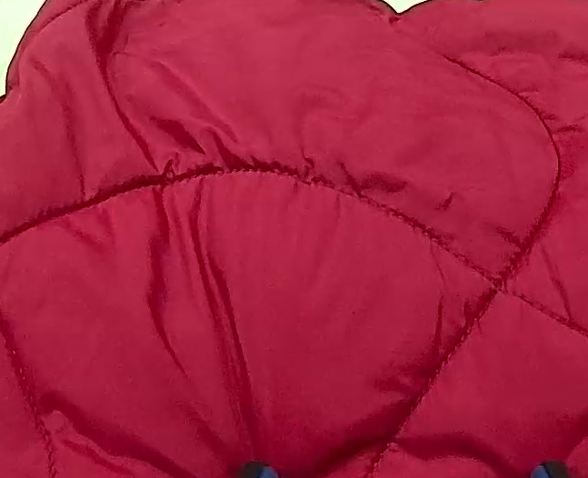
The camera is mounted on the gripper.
Q1. Work out how far the surface at <253, 397> is from the camera's viewpoint. I need it in centimeters. Just the number.
A1. 11.8

Q2. Find the distance between the surface at <241, 470> and the camera. I need it in centimeters. Just the number.
A2. 10.4

Q3. Depth reading at the surface at <455, 375>? I need it in centimeters. Just the number.
A3. 11.5

Q4. Guess how far the surface at <181, 54> is from the lens. I need it in centimeters. Just the number.
A4. 19.3

